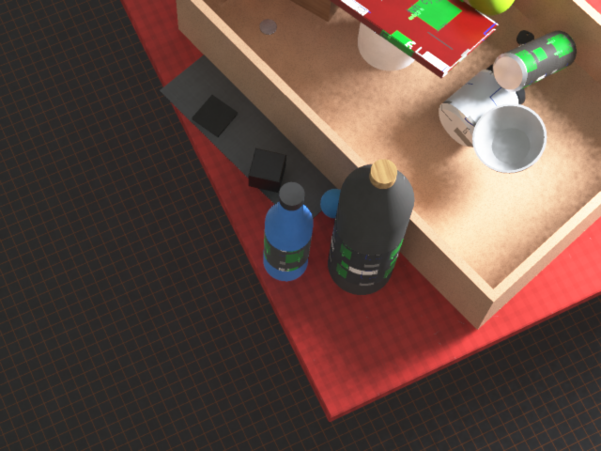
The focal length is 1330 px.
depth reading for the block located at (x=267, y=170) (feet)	6
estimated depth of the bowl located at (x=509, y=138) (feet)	6
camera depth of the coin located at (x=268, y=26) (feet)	6
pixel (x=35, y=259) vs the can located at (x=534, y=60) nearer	can located at (x=534, y=60)
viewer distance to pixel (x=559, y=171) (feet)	6
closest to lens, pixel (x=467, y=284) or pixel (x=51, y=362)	pixel (x=467, y=284)
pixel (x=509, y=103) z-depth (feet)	6
